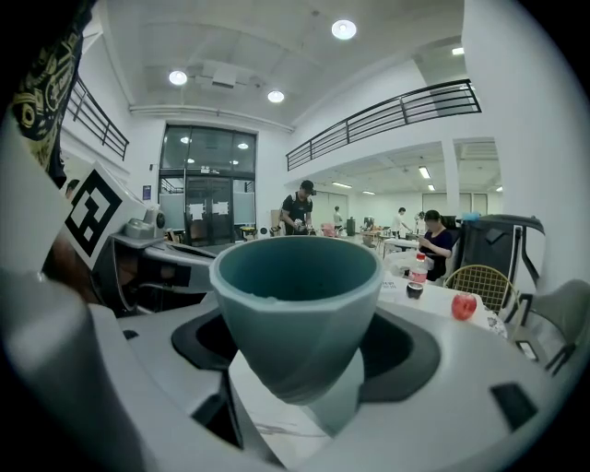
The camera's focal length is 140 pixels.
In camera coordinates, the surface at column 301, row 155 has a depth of 4.92 m.
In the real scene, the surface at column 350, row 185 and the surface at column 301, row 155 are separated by 2.45 m, point to point.
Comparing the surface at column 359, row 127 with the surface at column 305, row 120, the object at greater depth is the surface at column 305, row 120.
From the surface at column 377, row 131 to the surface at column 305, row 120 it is 3.40 m.
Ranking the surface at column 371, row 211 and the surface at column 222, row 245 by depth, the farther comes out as the surface at column 371, row 211.
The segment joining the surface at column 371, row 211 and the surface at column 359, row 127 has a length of 4.32 m.
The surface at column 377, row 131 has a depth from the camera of 2.55 m.
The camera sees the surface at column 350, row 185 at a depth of 5.69 m.
